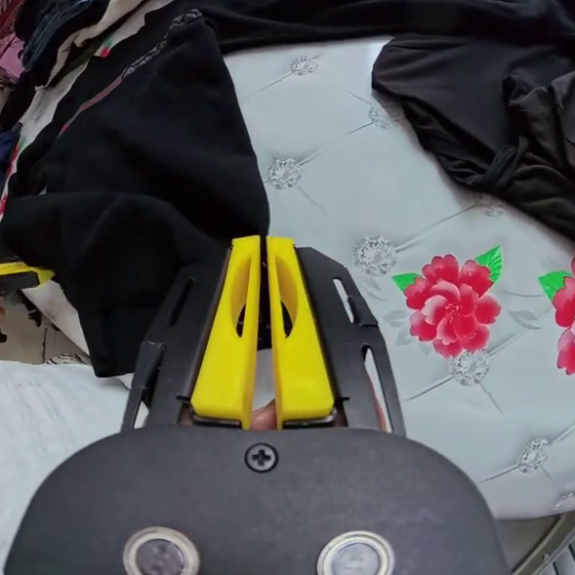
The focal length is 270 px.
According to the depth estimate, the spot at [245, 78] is 11.1 inches from the camera.
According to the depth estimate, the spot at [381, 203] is 9.3 inches from the camera.
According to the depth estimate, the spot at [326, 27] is 9.6 inches from the camera.
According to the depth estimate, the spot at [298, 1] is 9.1 inches from the camera.
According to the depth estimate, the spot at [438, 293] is 8.7 inches from the camera.
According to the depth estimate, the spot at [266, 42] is 10.8 inches from the camera.
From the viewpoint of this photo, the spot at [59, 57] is 17.4 inches away.
